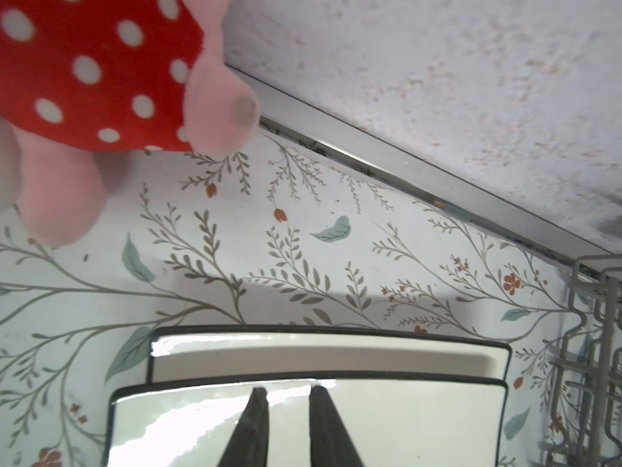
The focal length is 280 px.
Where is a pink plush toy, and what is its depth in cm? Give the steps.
Location: (97, 74)
Opposite edges: (7, 119), (220, 27)
Span in the image = √((220 − 7)² + (119 − 27)²) = 232 px
Physical span ≈ 9.0 cm
Distance from the camera = focal length × physical span ÷ span in the image = 280 × 9.0 ÷ 232 = 10.9 cm
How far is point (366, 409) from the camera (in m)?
0.15
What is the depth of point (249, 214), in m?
0.17
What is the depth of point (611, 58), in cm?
12.4
